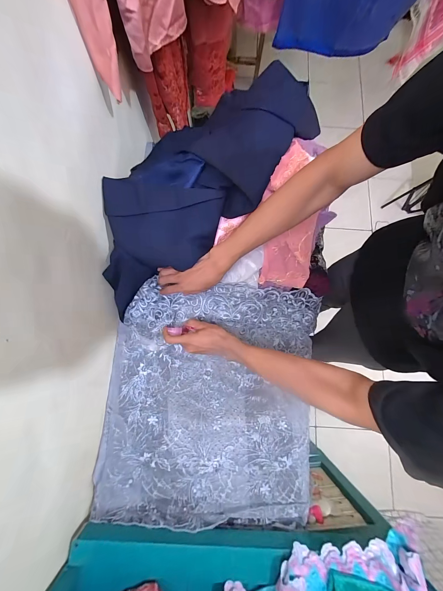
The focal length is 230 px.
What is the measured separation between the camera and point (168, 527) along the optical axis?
476 mm

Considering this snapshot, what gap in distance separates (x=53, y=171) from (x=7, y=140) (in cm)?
11.4

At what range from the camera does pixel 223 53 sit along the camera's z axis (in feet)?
2.151

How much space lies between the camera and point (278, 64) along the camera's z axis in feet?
1.472

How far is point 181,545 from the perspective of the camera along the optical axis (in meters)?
0.451

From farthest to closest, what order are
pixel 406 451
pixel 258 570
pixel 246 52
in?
1. pixel 246 52
2. pixel 258 570
3. pixel 406 451

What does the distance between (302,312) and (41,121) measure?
0.811 meters

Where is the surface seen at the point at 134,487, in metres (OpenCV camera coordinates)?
(-0.201, 0.443, 0.527)

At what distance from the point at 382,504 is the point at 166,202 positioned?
5.937ft

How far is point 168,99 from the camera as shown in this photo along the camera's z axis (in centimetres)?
62.3

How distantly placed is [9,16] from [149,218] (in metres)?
0.368

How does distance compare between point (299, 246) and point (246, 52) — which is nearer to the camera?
point (299, 246)

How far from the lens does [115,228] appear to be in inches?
18.95

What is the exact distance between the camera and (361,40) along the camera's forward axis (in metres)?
0.725

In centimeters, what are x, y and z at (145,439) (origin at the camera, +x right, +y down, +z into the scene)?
(-18.0, 34.2, 54.1)

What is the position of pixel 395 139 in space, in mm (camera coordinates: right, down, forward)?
(199, -179, 261)

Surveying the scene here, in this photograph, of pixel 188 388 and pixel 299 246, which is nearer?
pixel 299 246

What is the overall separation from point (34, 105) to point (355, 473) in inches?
84.12

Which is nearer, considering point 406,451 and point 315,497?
point 406,451

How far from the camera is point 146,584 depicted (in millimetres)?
430

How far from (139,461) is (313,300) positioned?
57.6 cm

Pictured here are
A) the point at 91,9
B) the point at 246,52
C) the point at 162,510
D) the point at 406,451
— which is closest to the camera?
the point at 406,451

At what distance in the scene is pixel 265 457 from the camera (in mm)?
544
